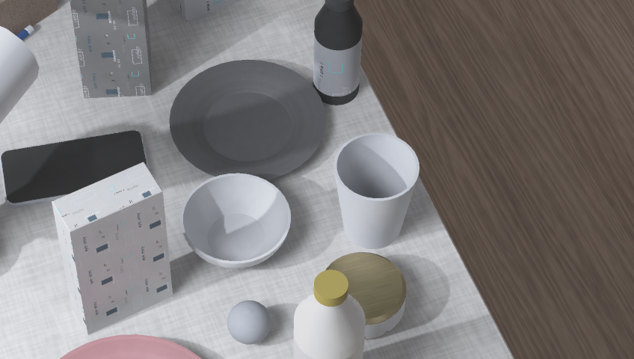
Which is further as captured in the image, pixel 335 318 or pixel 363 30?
pixel 363 30

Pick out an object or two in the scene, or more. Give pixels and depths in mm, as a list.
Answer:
- cup (374, 178): 1726 mm
- box (114, 247): 1567 mm

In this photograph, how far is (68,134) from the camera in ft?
5.919

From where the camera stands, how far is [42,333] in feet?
5.430

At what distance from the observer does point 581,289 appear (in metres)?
2.743

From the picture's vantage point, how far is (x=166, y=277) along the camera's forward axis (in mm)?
1651

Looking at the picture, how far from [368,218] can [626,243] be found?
1225mm

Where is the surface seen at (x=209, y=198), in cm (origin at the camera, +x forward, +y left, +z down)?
(173.2, 11.0, 2.0)

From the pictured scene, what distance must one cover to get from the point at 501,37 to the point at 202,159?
54.86 inches

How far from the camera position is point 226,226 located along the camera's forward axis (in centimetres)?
173.1

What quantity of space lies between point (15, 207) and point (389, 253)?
0.389 m

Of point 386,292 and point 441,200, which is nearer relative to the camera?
point 386,292

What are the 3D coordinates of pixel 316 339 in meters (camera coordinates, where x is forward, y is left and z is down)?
(1.491, 0.000, 0.141)

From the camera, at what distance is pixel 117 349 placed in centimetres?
162.6

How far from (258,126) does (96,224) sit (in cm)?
33.0

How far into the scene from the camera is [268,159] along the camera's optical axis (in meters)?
1.780

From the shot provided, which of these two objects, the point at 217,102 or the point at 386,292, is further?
the point at 217,102

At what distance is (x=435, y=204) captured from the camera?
284.0 centimetres
